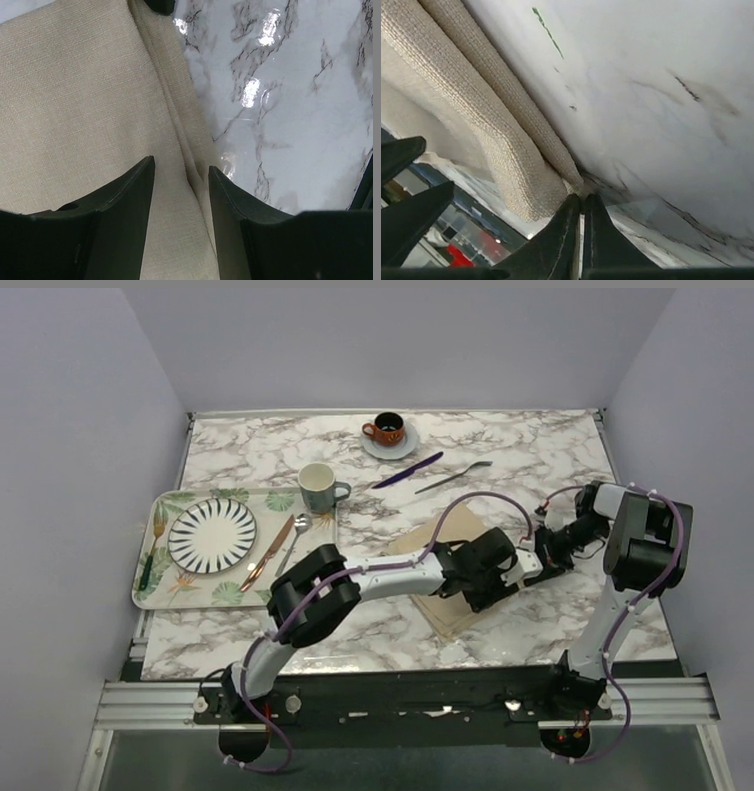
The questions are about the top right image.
Query: What advance is still needed to bring the fingertips level with the napkin at (437, 85)?
Result: 6 millimetres
Query: Sideways, where's the napkin at (437, 85) compared to the fingertips?
Result: left: 42 millimetres
